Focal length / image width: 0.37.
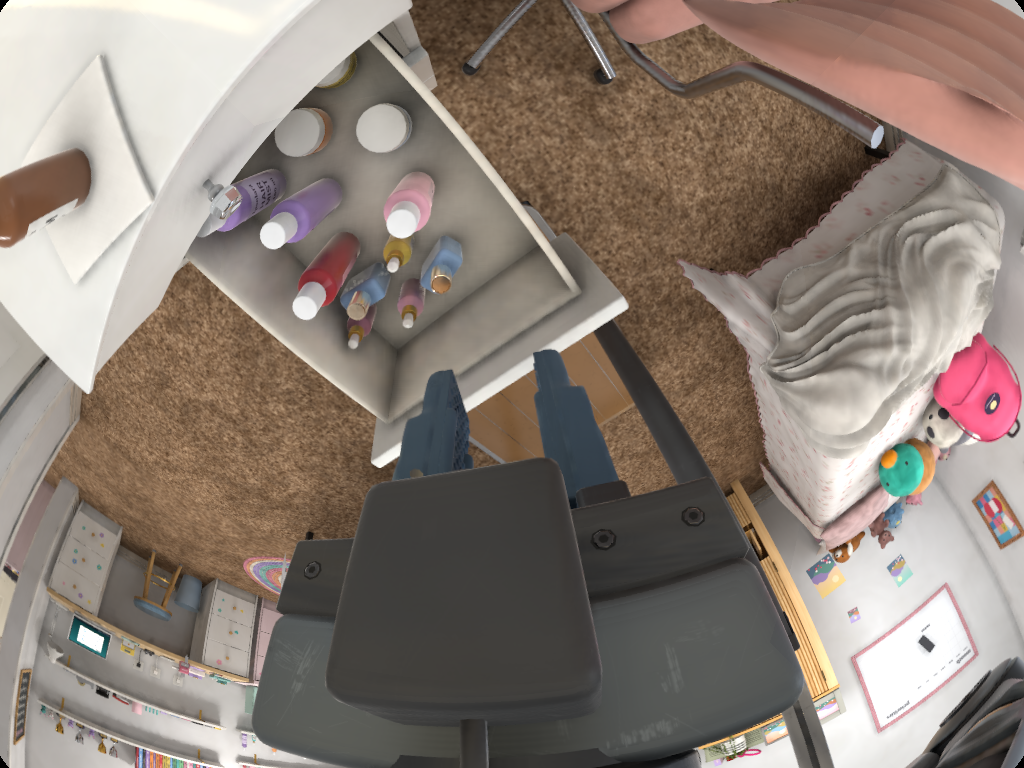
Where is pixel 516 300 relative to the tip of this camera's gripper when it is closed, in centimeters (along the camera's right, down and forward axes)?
(1.0, -9.3, 25.3)

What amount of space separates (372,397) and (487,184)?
28.3 cm

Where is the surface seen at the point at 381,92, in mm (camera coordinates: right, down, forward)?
(-143, -318, 315)

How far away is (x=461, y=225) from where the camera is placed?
435mm

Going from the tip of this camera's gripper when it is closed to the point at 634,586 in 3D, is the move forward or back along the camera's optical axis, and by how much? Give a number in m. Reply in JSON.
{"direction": "back", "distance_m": 0.102}

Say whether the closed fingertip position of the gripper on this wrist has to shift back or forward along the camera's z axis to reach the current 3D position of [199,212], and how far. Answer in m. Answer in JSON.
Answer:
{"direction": "forward", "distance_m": 0.024}

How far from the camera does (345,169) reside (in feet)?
1.19

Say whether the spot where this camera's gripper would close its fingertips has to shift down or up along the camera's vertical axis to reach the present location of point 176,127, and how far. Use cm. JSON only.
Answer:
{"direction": "up", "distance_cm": 11.0}

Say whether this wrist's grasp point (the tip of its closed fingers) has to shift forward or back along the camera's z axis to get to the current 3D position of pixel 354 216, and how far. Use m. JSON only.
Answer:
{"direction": "forward", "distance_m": 0.244}

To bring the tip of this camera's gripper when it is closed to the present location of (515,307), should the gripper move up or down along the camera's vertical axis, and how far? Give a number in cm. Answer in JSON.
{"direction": "up", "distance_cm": 8.4}

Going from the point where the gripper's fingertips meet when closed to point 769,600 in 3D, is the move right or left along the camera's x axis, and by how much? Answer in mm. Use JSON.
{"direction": "right", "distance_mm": 47}

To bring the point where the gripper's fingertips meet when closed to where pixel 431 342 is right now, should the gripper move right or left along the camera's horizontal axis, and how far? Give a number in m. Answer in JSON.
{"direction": "left", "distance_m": 0.097}

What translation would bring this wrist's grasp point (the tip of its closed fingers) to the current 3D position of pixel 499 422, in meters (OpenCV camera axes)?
(-0.033, 0.116, 1.004)

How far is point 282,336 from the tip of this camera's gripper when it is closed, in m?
0.29

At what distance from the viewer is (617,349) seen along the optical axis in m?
0.72

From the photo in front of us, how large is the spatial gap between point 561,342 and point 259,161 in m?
0.41

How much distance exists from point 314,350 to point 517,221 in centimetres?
28.3

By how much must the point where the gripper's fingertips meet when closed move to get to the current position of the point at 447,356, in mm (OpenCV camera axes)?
(-68, -33, 269)

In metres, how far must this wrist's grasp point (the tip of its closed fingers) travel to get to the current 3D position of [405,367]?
0.35

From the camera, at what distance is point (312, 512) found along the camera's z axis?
1.57 metres
